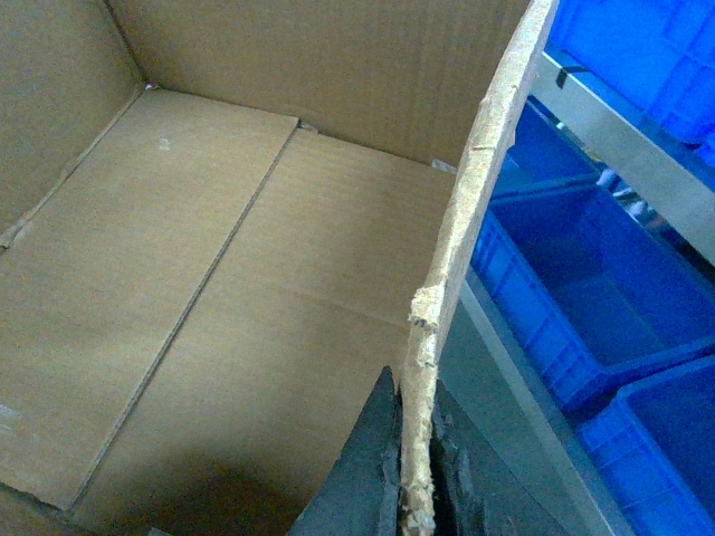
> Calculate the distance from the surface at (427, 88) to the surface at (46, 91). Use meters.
About 0.252 m.
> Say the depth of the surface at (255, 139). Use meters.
About 0.348 m.
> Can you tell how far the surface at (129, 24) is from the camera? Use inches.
About 12.8 in.
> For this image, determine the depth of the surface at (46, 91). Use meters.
About 0.296 m.
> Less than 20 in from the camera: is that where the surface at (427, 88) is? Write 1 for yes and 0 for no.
1
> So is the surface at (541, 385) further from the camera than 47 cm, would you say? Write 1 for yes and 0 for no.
1
